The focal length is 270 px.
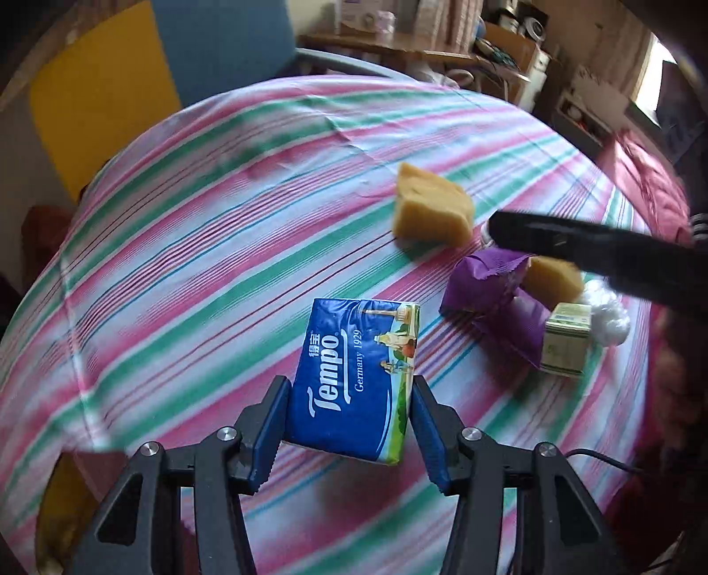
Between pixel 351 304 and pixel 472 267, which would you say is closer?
pixel 351 304

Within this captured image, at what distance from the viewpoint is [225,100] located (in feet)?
0.710

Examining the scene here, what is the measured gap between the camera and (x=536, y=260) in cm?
17.2

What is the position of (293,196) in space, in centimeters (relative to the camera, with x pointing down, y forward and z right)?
(-10.1, 22.5, -4.9)

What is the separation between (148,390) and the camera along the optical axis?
147 millimetres

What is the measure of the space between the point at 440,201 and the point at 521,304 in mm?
97

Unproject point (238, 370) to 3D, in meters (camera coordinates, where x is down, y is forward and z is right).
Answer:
(0.039, 0.160, -0.069)

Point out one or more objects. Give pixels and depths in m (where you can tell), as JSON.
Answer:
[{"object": "open brown box", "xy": [62, 500]}, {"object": "blue Tempo tissue pack", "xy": [354, 367], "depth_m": 0.103}, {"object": "white plastic wad", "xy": [609, 314]}]

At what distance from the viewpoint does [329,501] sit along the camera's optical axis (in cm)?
12.8

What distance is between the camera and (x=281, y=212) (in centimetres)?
21.7

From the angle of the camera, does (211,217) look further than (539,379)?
Yes

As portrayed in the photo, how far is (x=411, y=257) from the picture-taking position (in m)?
0.205

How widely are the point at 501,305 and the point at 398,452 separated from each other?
11.8 cm

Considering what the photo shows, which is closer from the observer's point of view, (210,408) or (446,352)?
(210,408)

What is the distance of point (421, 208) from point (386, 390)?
14.1 cm

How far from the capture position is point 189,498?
4.66 inches

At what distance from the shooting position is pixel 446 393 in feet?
0.526

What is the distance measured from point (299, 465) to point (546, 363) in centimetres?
16.0
